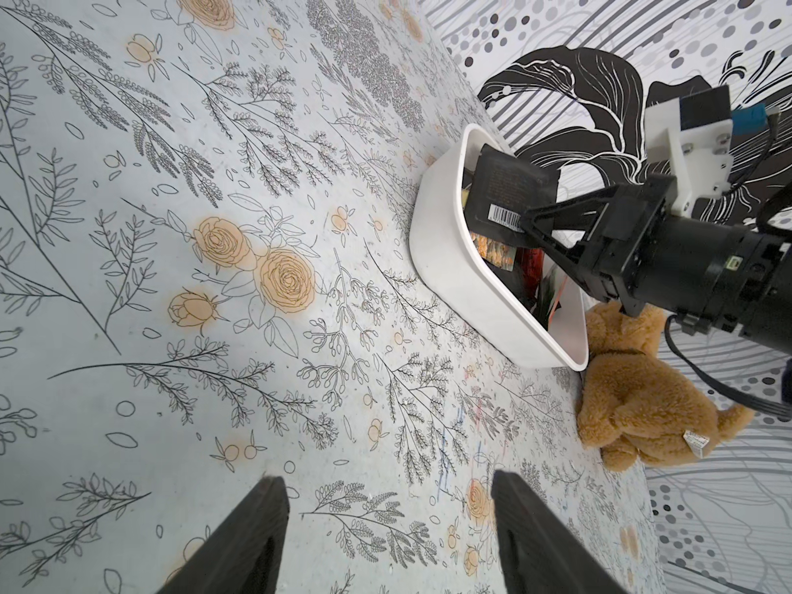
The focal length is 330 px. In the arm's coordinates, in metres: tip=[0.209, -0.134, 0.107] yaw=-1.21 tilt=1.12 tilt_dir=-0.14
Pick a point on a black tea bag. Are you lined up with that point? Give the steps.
Black tea bag: at (504, 190)
Where the gripper would land if lowered straight down: (238, 480)
Error right in the picture ≈ 0.172 m
Error up in the picture ≈ 0.221 m
Picture right, in the arm's axes = (cos(yaw), sin(yaw)) = (cos(-1.21), sin(-1.21)) = (0.353, -0.936)
Picture up, in the arm's axes = (-sin(yaw), cos(yaw)) = (0.936, 0.353)
Move = error right * picture right + error up * picture up = 0.172 * (0.353, -0.936) + 0.221 * (0.936, 0.353) = (0.268, -0.083) m
Target = tip + move = (0.209, -0.134) + (0.268, -0.083) = (0.477, -0.217) m
Distance to move = sqrt(0.268^2 + (-0.083)^2) = 0.281 m
Lined up (within 0.02 m)? 0.281 >= 0.02, so no
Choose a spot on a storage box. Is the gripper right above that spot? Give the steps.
Storage box: at (447, 267)
Where the gripper would land if lowered straight down: (238, 480)
Error right in the picture ≈ 0.126 m
Error up in the picture ≈ 0.142 m
Picture right, in the arm's axes = (cos(yaw), sin(yaw)) = (cos(-1.21), sin(-1.21)) = (0.353, -0.936)
Picture up, in the arm's axes = (-sin(yaw), cos(yaw)) = (0.936, 0.353)
Move = error right * picture right + error up * picture up = 0.126 * (0.353, -0.936) + 0.142 * (0.936, 0.353) = (0.177, -0.068) m
Target = tip + move = (0.209, -0.134) + (0.177, -0.068) = (0.386, -0.202) m
Distance to move = sqrt(0.177^2 + (-0.068)^2) = 0.190 m
Lined up (within 0.02 m)? 0.190 >= 0.02, so no
